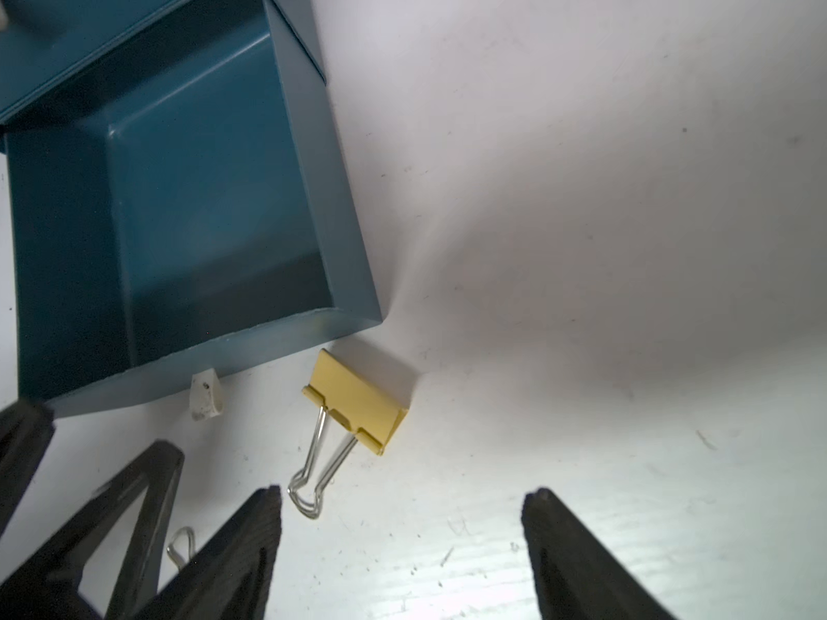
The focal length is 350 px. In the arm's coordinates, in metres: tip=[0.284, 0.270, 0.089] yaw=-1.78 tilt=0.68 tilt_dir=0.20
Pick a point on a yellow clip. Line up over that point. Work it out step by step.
Yellow clip: pixel (343, 394)
Where the gripper would land: (452, 442)
Error right in the picture ≈ -0.051 m
Error up in the picture ≈ 0.021 m
Picture right, in the arm's axes = (cos(yaw), sin(yaw)) = (cos(-1.78), sin(-1.78)) = (-0.208, -0.978)
Picture up, in the arm's axes = (-sin(yaw), cos(yaw)) = (0.978, -0.208)
Move = error right * picture right + error up * picture up = -0.051 * (-0.208, -0.978) + 0.021 * (0.978, -0.208) = (0.031, 0.046) m
Target = tip + move = (0.284, 0.270) + (0.031, 0.046) = (0.315, 0.316) m
Length of the move = sqrt(0.031^2 + 0.046^2) = 0.055 m
Lined up to begin with (within 0.02 m)? 0.055 >= 0.02, so no
